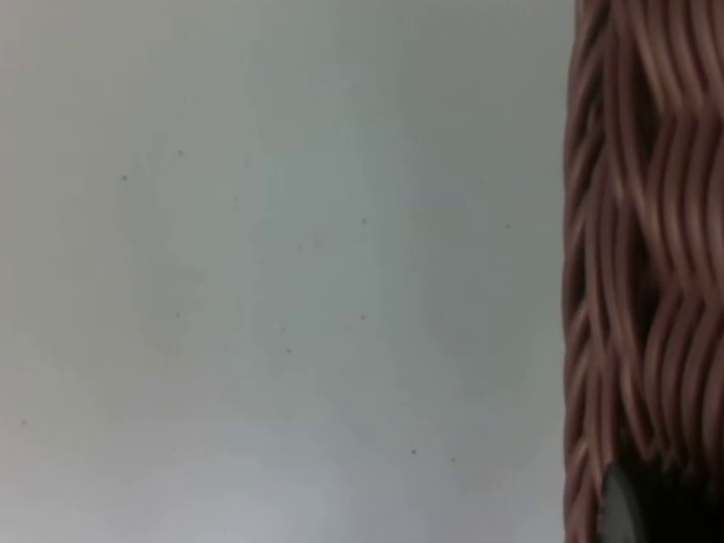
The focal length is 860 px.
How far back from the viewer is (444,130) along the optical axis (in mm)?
282

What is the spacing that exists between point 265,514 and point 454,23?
166mm

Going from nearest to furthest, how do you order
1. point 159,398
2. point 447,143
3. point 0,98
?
point 0,98, point 159,398, point 447,143

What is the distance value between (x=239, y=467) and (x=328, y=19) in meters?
0.138

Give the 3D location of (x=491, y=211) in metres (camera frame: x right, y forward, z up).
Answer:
(0.044, 0.293, 0.020)

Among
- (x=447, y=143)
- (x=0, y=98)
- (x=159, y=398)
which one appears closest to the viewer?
(x=0, y=98)

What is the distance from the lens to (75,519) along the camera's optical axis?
0.794 feet

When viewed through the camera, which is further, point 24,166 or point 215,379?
point 215,379

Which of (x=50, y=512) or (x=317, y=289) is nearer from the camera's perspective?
(x=50, y=512)

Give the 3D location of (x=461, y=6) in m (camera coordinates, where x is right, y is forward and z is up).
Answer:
(0.032, 0.280, 0.085)

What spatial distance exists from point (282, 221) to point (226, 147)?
0.089ft

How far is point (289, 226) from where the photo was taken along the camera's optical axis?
0.262 meters

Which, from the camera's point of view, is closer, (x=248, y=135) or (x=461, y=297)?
(x=248, y=135)

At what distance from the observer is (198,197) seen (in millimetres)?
249

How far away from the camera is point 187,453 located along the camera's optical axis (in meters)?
0.254

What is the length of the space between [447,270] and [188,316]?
0.088 m

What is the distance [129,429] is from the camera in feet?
0.807

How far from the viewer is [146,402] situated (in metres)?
0.248

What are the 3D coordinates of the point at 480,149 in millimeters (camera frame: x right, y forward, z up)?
(39, 288, 41)

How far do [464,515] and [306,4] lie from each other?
0.578 feet

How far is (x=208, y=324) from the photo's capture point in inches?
9.98

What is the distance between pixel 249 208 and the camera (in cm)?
25.6

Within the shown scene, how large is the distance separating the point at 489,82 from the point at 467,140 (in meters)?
0.021
